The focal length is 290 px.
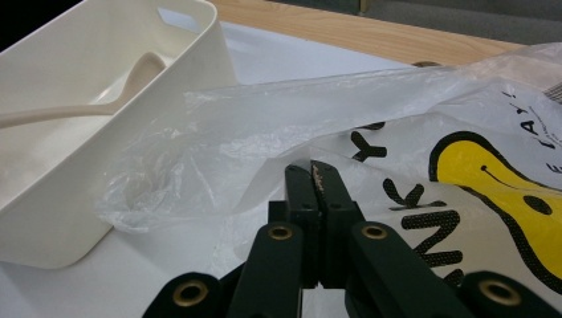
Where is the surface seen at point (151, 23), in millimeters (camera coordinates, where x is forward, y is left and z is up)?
(358, 161, 170)

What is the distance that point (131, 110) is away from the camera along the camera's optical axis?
0.213 metres

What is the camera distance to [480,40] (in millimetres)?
340

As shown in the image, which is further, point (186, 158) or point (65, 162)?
point (186, 158)

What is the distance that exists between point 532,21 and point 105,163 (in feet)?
5.137

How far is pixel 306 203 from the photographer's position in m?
0.082

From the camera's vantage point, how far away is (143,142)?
23.5 cm

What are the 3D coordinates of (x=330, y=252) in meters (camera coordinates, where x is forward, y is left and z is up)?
(0.077, -0.013, -0.025)

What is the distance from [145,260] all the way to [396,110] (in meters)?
0.265

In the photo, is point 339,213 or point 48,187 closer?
point 339,213

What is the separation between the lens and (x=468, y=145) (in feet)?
0.753

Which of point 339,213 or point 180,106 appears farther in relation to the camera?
point 180,106

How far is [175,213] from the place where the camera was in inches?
9.84

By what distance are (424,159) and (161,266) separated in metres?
0.229

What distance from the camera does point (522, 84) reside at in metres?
0.259

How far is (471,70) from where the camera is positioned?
27.4 cm

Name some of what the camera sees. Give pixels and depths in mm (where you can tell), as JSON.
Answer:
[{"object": "tub", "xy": [100, 159], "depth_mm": 210}, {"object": "plastic bag", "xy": [265, 125]}]

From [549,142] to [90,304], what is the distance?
387 mm
